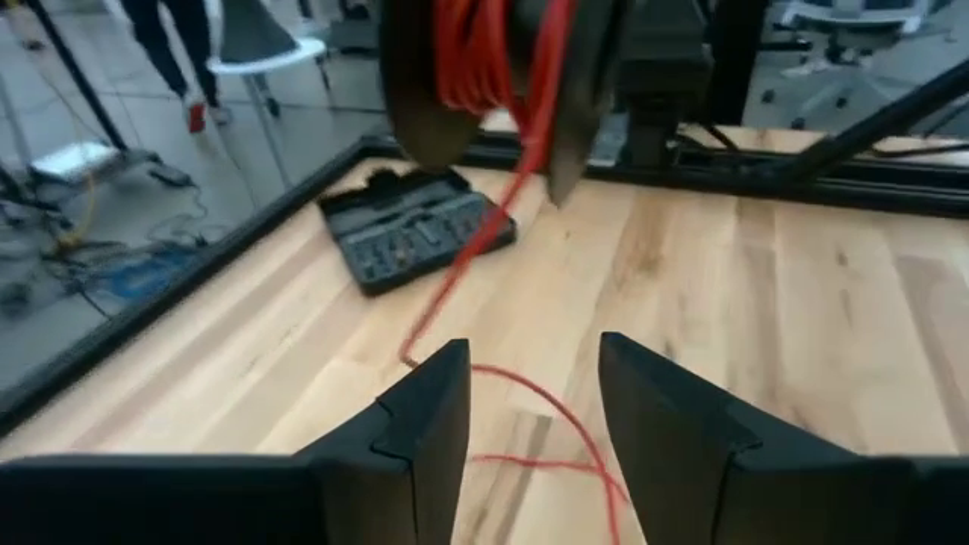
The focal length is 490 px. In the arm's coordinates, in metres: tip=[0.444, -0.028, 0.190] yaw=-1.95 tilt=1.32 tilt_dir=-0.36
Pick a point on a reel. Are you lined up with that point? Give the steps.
Reel: pixel (500, 68)
Spot straight below the gripper: below the picture
Offset right in the picture: about -0.004 m
Offset up in the picture: about 0.022 m
Picture right, in the arm's axes = (cos(yaw), sin(yaw)) = (cos(-1.95), sin(-1.95)) = (-0.370, -0.929)
Picture up, in the arm's axes = (-sin(yaw), cos(yaw)) = (0.929, -0.370)
Move = offset right * picture right + offset up * picture up = -0.004 * (-0.370, -0.929) + 0.022 * (0.929, -0.370) = (0.022, -0.004) m
New position = tip + move = (0.444, -0.028) + (0.022, -0.004) = (0.466, -0.032) m
Length of the move = sqrt(0.022^2 + (-0.004)^2) = 0.022 m
Lined up (within 0.02 m)? 0.022 >= 0.02, so no
